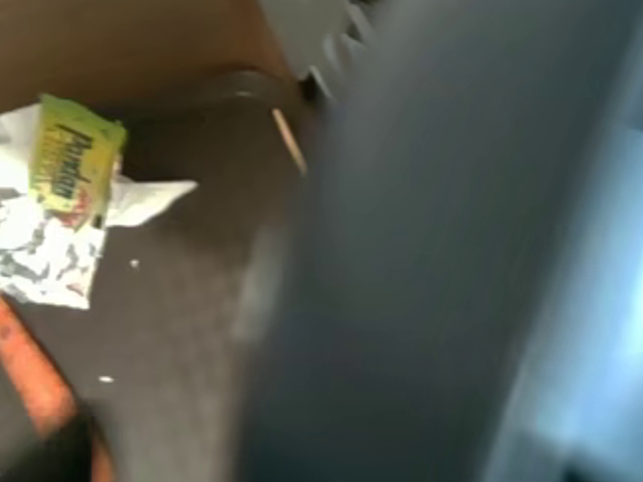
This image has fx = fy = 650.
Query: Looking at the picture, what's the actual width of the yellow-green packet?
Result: roughly 4.9cm
